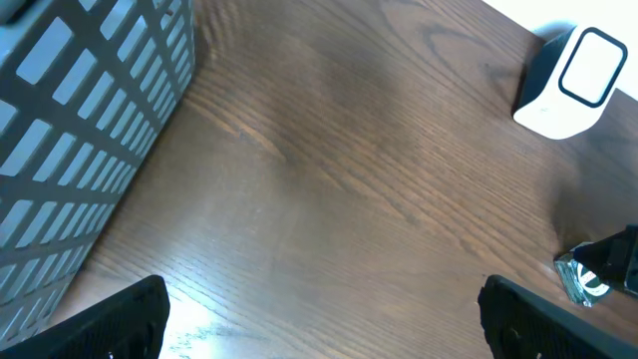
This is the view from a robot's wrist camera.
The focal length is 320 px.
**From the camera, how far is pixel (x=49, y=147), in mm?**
Roughly 148 millimeters.

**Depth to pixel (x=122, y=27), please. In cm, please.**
Pixel (x=122, y=27) sits about 16.0 centimeters away.

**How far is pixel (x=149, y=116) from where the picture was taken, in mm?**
270 millimeters, roughly.

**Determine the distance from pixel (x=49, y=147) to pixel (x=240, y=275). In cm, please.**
About 23.6 centimeters apart.

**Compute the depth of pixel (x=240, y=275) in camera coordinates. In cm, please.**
That's 34.8 centimeters.

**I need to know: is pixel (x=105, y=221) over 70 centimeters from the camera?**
no

